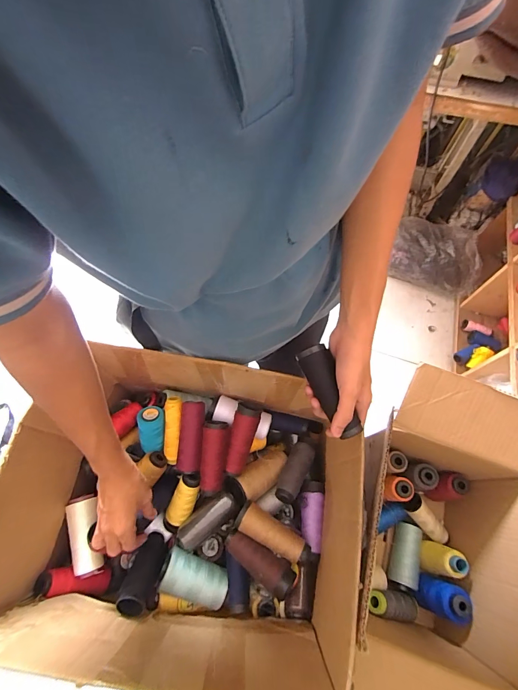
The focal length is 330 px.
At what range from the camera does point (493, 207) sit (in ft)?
4.396

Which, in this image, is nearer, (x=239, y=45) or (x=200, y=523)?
(x=239, y=45)

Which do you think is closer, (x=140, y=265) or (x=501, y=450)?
(x=140, y=265)

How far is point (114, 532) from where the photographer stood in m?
0.432

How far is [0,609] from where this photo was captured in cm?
41.6

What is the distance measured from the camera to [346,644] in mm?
357

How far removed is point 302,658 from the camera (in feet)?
1.313

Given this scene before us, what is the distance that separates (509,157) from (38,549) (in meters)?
1.956

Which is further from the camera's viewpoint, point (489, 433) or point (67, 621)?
point (489, 433)

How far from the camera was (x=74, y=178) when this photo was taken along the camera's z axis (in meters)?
0.178

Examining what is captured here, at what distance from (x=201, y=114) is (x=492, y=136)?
178.6 centimetres

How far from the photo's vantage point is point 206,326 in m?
0.392

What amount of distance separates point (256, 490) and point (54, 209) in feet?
1.644

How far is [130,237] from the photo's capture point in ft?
0.727

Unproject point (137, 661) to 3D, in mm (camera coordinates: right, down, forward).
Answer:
(-137, 356, 368)

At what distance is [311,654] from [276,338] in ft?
1.340

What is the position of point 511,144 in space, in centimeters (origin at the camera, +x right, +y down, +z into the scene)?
(104.5, -83.0, 135.5)

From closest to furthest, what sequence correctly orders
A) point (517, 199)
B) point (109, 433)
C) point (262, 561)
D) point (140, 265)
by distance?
point (140, 265)
point (109, 433)
point (262, 561)
point (517, 199)

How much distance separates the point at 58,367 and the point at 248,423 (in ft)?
1.022

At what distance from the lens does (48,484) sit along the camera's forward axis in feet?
1.612

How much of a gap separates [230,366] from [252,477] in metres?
0.213

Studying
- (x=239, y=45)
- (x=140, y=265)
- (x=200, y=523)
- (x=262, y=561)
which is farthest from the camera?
(x=200, y=523)

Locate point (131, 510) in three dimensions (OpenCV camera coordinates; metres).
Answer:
(-0.173, 0.225, 0.444)
